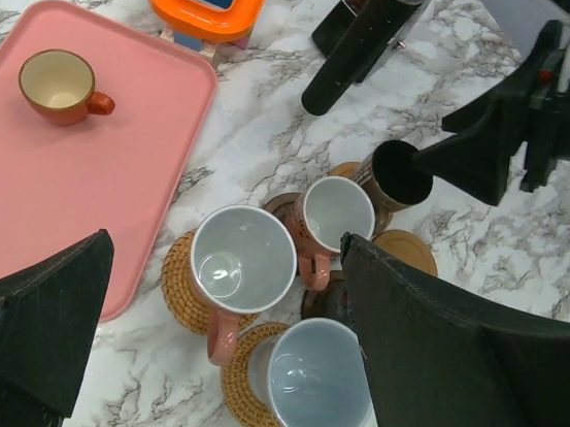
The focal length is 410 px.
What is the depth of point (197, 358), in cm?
37.1
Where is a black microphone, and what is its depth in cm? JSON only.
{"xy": [364, 27], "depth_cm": 36.9}
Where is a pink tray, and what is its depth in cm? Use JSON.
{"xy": [35, 199], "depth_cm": 37.9}
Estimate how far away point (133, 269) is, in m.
0.380
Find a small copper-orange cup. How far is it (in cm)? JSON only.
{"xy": [60, 85], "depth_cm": 36.8}
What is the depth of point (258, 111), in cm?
47.8
